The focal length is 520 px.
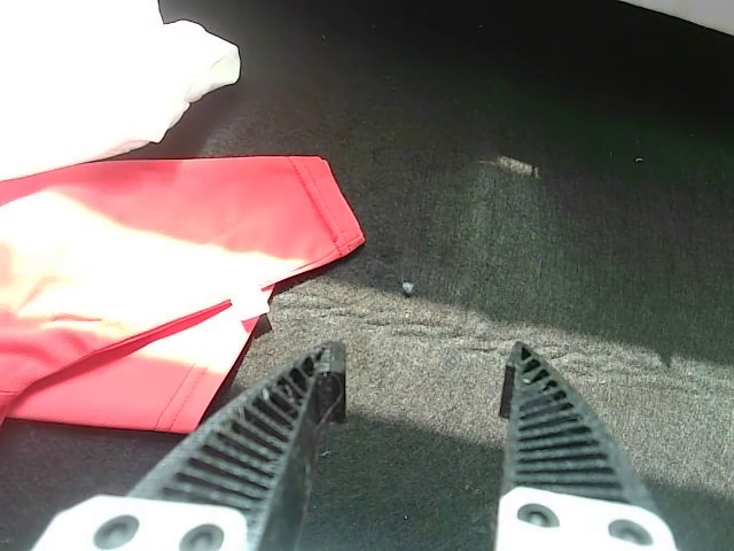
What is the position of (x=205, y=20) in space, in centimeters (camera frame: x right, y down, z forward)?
(-10.2, -16.4, 34.4)

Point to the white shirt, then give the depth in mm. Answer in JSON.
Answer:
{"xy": [80, 80], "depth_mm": 312}

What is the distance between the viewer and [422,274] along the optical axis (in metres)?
0.314

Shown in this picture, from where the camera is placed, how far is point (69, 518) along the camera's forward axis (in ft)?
0.244

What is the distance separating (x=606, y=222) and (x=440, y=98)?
13.8 centimetres

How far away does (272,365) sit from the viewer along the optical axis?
28.4 cm

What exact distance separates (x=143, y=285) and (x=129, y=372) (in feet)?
0.154

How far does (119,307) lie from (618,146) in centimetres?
34.0

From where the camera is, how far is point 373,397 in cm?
28.8

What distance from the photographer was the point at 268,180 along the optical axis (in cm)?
31.7

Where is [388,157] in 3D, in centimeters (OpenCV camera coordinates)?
(1.7, -7.2, 33.6)

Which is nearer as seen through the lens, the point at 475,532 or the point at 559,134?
the point at 475,532

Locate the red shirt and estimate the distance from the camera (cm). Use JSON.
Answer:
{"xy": [148, 287], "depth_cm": 28.4}

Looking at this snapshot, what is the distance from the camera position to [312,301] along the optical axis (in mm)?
299

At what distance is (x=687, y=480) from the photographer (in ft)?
0.989

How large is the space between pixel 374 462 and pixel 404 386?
43mm

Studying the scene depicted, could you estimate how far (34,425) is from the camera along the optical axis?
0.847 feet
